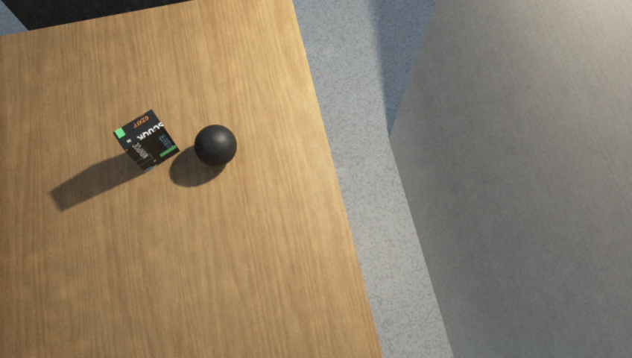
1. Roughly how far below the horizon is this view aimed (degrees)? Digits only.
71
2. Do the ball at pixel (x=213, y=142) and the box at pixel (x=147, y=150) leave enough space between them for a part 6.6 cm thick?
Nope
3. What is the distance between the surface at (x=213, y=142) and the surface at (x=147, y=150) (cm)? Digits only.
10.1
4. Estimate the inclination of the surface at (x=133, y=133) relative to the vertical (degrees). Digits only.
90
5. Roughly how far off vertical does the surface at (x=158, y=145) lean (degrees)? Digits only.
0
